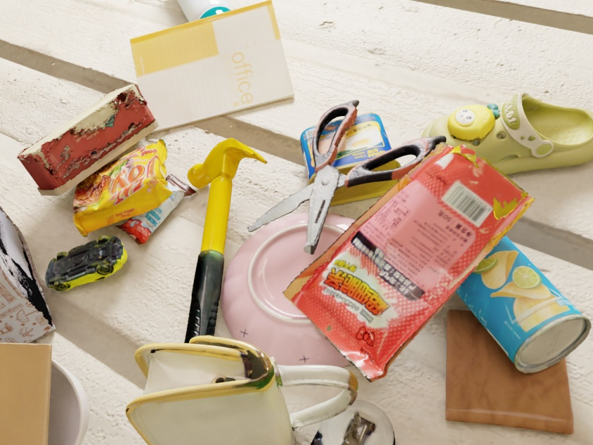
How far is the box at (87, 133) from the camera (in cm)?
81.8
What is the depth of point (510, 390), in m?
0.57
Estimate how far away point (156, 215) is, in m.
0.77
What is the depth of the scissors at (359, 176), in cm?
67.5
